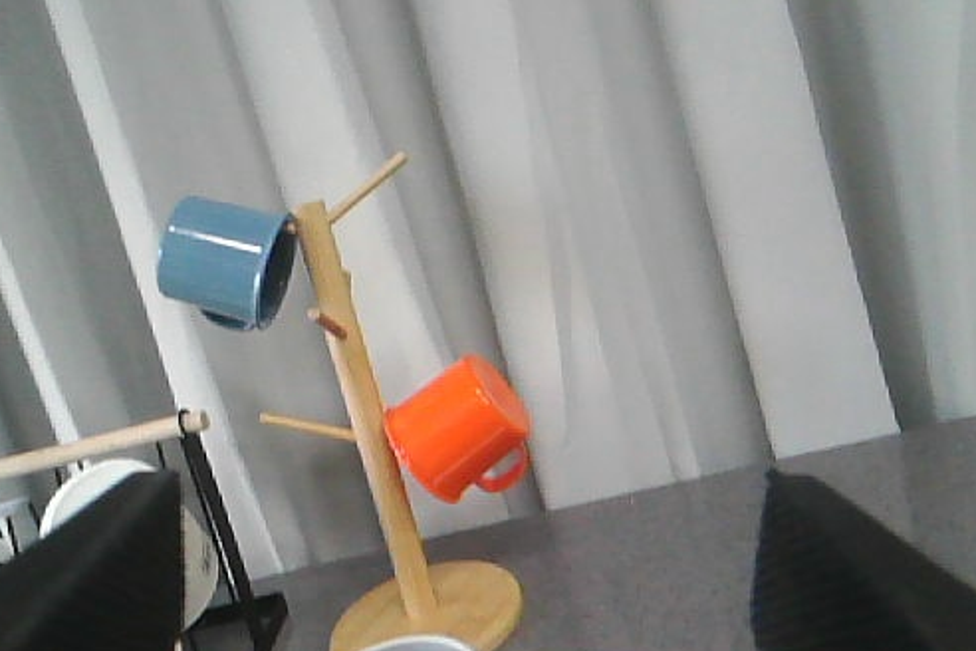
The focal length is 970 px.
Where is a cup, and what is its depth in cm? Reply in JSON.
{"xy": [227, 255], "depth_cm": 59.7}
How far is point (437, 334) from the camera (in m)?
0.751
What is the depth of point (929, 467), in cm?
67.5
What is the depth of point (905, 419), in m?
0.759
